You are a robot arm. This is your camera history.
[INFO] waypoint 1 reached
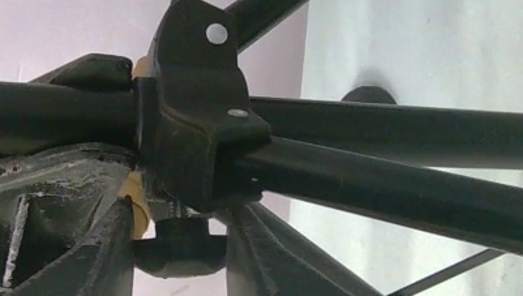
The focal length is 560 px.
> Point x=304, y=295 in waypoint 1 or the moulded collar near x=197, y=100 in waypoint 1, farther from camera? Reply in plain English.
Of point x=304, y=295 in waypoint 1 and the moulded collar near x=197, y=100 in waypoint 1, the more distant from the viewpoint is the moulded collar near x=197, y=100 in waypoint 1.
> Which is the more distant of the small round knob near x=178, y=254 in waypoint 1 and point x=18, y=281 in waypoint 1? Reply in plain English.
Out of the small round knob near x=178, y=254 in waypoint 1 and point x=18, y=281 in waypoint 1, the one further from the camera is point x=18, y=281 in waypoint 1.
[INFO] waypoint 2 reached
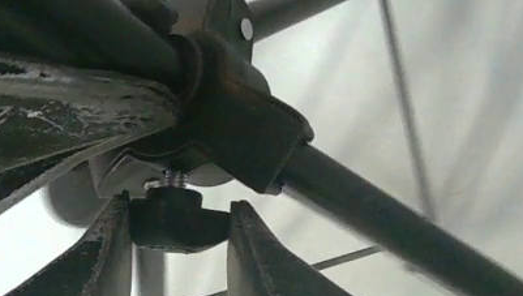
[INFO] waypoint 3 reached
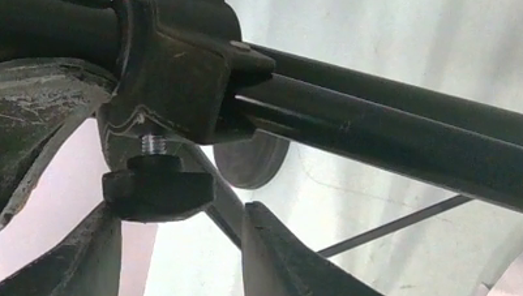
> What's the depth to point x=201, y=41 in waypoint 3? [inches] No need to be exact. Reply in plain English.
Point x=201, y=41 in waypoint 3 is at a depth of 5in.
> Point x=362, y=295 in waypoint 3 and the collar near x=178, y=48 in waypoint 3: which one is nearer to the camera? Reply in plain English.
Of point x=362, y=295 in waypoint 3 and the collar near x=178, y=48 in waypoint 3, the lower depth value goes to point x=362, y=295 in waypoint 3.
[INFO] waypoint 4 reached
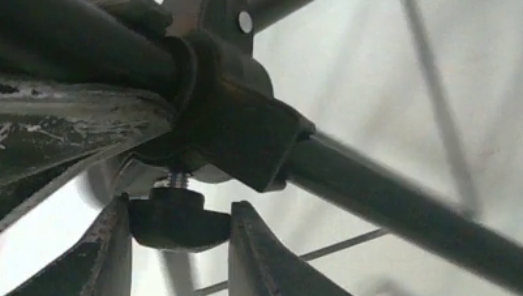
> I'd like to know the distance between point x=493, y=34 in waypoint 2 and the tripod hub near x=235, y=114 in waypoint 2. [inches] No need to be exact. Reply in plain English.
Taking depth into account, point x=493, y=34 in waypoint 2 and the tripod hub near x=235, y=114 in waypoint 2 are 12in apart.
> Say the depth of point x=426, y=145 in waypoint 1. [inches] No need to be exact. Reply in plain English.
The estimated depth of point x=426, y=145 in waypoint 1 from the camera is 7in.
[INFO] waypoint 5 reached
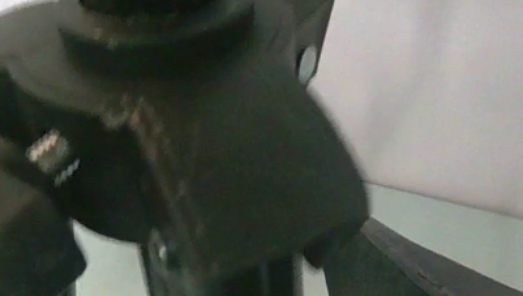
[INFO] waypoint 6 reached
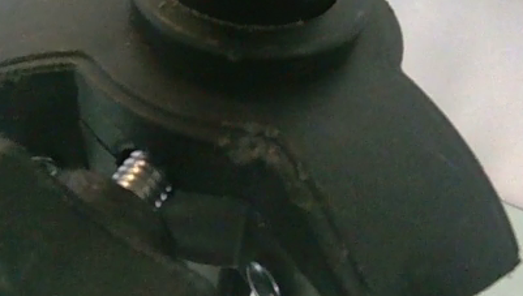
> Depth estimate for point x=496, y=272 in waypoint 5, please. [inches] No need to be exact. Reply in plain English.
The camera sees point x=496, y=272 in waypoint 5 at a depth of 17in.
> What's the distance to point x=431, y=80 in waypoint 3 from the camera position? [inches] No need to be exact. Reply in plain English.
Point x=431, y=80 in waypoint 3 lies at roughly 15in from the camera.
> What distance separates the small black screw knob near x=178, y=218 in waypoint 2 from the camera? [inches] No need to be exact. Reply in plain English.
From the lens, the small black screw knob near x=178, y=218 in waypoint 2 is about 5in away.
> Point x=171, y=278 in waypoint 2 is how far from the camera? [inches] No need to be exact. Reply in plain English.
Judging by eye, point x=171, y=278 in waypoint 2 is 17in from the camera.
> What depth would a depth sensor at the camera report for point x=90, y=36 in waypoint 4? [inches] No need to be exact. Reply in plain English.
The image puts point x=90, y=36 in waypoint 4 at a depth of 4in.
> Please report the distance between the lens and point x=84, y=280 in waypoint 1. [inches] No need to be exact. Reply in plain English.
Point x=84, y=280 in waypoint 1 is at a depth of 3in.
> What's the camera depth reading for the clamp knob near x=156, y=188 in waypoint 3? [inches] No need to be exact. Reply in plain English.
The clamp knob near x=156, y=188 in waypoint 3 has a depth from the camera of 5in.
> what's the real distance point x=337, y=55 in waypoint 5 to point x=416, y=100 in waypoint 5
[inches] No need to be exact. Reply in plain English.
A straight line from point x=337, y=55 in waypoint 5 to point x=416, y=100 in waypoint 5 would be 3in long.
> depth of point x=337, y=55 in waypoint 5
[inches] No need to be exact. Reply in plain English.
Point x=337, y=55 in waypoint 5 appears at a camera distance of 18in.
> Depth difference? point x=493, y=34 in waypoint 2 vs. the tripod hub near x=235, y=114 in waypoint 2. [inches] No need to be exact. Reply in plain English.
Taking the tripod hub near x=235, y=114 in waypoint 2 as the reference, point x=493, y=34 in waypoint 2 is farther away by 10in.
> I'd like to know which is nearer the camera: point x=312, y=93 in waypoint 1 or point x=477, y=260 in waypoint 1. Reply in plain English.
Of point x=312, y=93 in waypoint 1 and point x=477, y=260 in waypoint 1, the camera is closer to point x=477, y=260 in waypoint 1.
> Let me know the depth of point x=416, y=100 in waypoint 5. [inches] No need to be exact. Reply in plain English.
The camera is separated from point x=416, y=100 in waypoint 5 by 18in.
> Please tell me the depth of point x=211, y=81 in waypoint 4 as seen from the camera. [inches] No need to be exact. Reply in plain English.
The scene depth at point x=211, y=81 in waypoint 4 is 5in.
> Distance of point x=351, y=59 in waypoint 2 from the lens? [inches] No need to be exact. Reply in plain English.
Point x=351, y=59 in waypoint 2 has a depth from the camera of 17in.
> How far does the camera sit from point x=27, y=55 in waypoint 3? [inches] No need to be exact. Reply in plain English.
Point x=27, y=55 in waypoint 3 is at a depth of 5in.
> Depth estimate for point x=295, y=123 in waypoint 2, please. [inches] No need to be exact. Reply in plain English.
The camera is separated from point x=295, y=123 in waypoint 2 by 5in.
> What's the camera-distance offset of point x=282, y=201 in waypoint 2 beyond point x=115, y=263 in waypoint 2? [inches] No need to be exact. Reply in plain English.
Relative to the camera, point x=282, y=201 in waypoint 2 is deeper than point x=115, y=263 in waypoint 2 by 12in.
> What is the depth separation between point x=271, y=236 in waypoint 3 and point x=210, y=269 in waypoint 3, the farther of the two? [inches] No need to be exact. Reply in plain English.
With point x=271, y=236 in waypoint 3 set to zero depth, point x=210, y=269 in waypoint 3 sits at 18in.
